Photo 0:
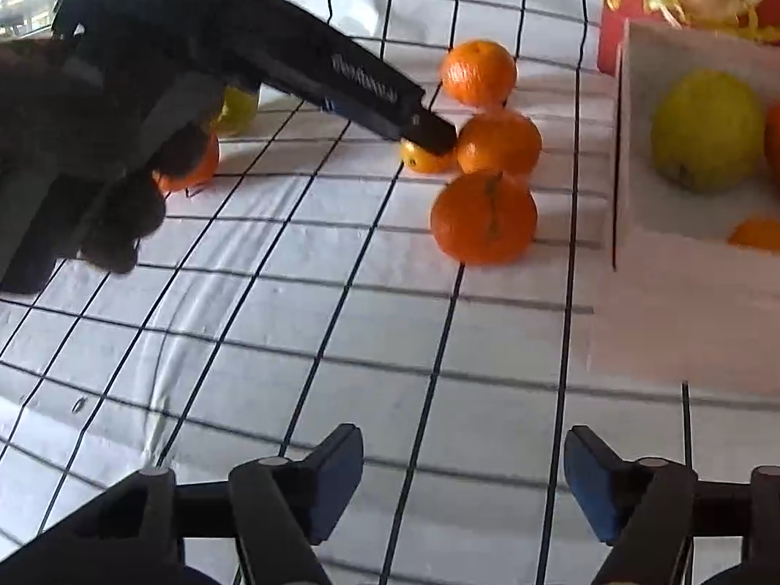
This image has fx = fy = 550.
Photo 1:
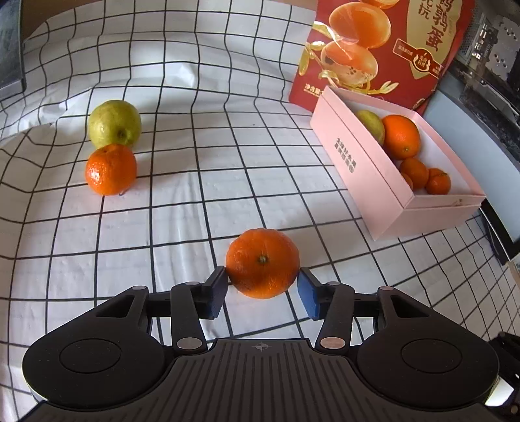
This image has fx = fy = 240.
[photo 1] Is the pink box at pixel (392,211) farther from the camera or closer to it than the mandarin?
farther
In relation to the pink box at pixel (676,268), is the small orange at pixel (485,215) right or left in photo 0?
left
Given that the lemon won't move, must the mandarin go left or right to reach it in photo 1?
left
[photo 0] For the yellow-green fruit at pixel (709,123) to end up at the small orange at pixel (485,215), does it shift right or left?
left
